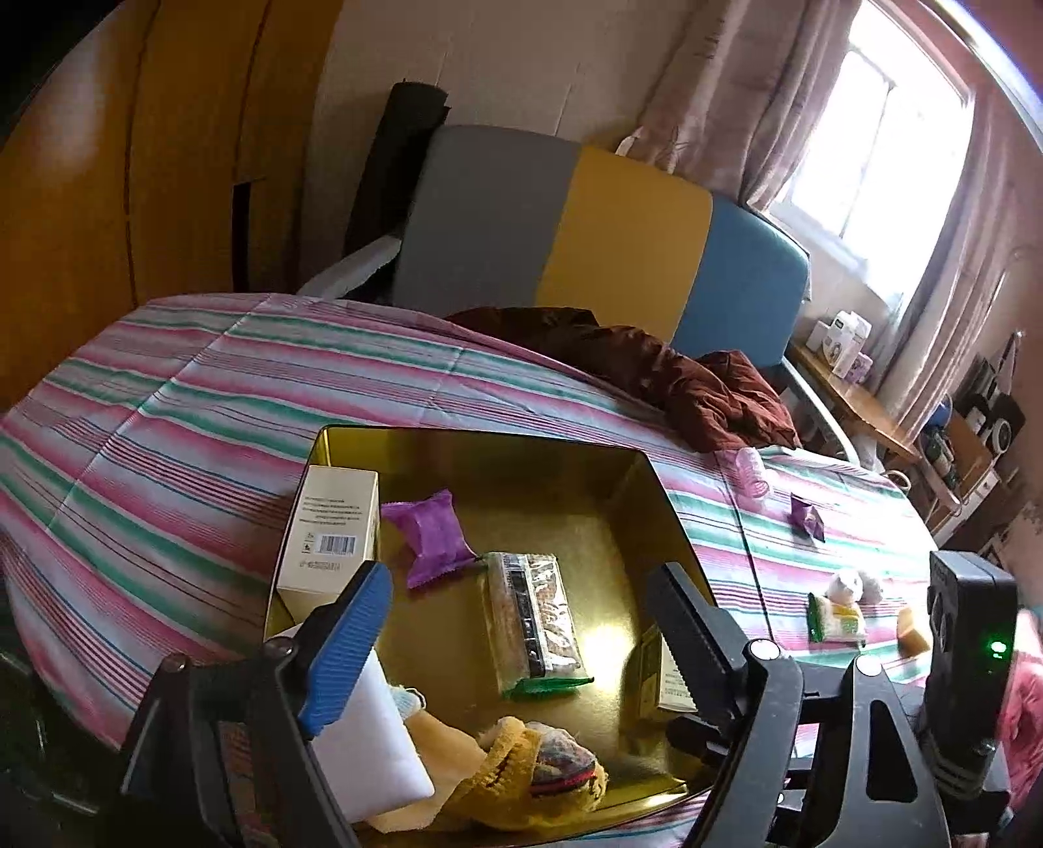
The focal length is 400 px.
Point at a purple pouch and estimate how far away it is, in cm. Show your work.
Location: (429, 525)
Edge pixels: (415, 501), (443, 575)
Apparent size = √((443 - 415)² + (575 - 501)²) = 79 px
True size ≈ 5.5 cm
Distance from the camera = focal length · true size / apparent size = 400 · 5.5 / 79 = 27.8 cm
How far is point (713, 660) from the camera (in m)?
0.07
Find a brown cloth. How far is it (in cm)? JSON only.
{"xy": [715, 398], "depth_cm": 48.8}
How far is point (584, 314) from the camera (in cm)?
66.0
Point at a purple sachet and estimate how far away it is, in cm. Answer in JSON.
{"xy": [806, 516], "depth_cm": 41.7}
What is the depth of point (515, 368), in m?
0.51
